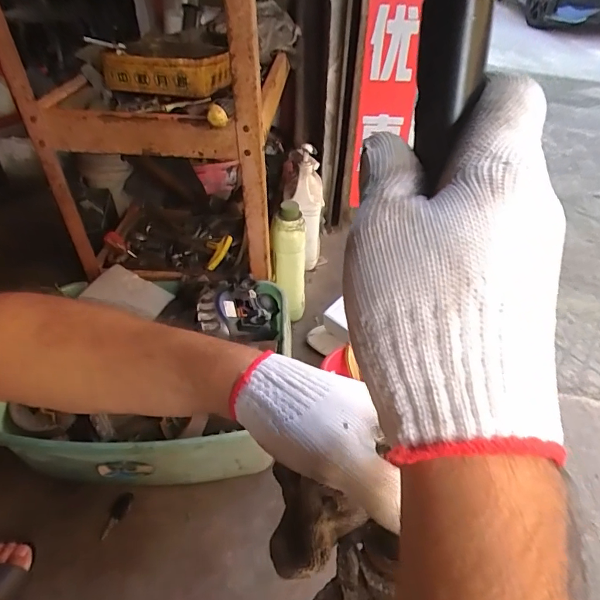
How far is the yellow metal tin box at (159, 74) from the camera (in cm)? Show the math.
Endpoints: (103, 74), (231, 75)
Actual span ≈ 22.3 cm
Span in pixels = √((231 − 103)² + (75 − 74)²) = 128 px
Focal length ≈ 440 px
Depth = focal length × actual span ÷ span in pixels = 440 × 22.3 ÷ 128 = 76.7 cm
